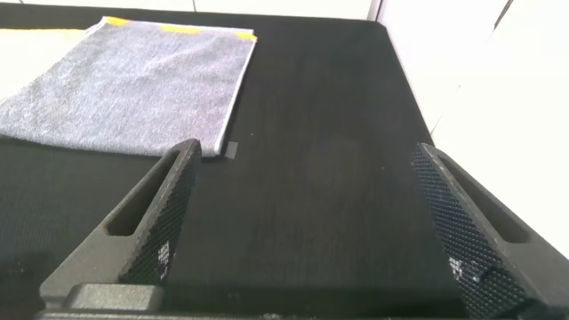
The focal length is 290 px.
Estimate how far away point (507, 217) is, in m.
0.086
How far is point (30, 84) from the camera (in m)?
0.451
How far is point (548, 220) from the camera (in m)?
0.266
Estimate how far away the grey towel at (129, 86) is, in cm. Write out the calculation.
Physical size ≈ 32.7 cm
Edge pixels: (36, 78), (236, 96)
Size in pixels = √((236 − 36)² + (96 − 78)²) = 201 px
Distance = focal length × physical size / size in pixels = 290 × 32.7 / 201 = 47.2 cm
